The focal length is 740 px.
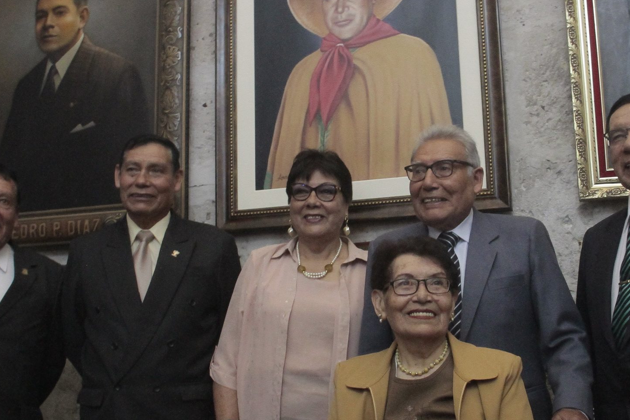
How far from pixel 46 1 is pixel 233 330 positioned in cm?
234

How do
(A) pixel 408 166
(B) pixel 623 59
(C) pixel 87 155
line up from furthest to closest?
(C) pixel 87 155
(B) pixel 623 59
(A) pixel 408 166

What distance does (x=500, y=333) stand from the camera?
2.33 metres

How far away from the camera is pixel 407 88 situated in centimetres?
339

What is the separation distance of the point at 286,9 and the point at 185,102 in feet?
2.21

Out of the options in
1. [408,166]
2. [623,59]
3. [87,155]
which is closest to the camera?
[408,166]

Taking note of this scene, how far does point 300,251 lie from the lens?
113 inches

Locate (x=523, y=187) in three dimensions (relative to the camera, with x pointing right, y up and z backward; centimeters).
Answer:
(92, 10, -321)

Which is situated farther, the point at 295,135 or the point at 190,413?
the point at 295,135

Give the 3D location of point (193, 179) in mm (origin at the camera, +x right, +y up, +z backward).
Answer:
(-591, 146, -3683)

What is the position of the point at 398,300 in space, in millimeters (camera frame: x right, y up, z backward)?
(244, -265, -2139)

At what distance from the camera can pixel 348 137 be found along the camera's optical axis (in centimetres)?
343

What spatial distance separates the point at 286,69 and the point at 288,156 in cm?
44

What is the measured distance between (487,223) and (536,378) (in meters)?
0.55

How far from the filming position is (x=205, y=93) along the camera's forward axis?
375 centimetres

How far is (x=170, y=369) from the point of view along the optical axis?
276 centimetres

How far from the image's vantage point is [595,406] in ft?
7.70

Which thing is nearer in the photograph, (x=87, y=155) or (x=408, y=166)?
(x=408, y=166)

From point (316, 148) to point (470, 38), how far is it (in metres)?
0.86

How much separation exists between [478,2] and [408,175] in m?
1.01

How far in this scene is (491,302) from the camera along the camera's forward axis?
7.75 feet

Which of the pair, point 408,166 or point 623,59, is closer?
point 408,166

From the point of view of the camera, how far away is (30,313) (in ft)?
9.78
